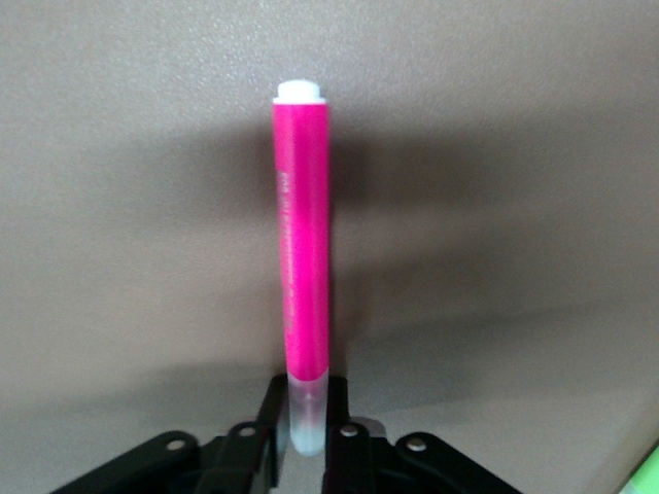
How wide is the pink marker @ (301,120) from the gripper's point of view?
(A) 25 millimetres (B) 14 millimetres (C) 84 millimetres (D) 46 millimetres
(B)

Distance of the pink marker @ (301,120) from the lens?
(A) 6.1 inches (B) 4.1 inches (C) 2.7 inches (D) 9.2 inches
(B)

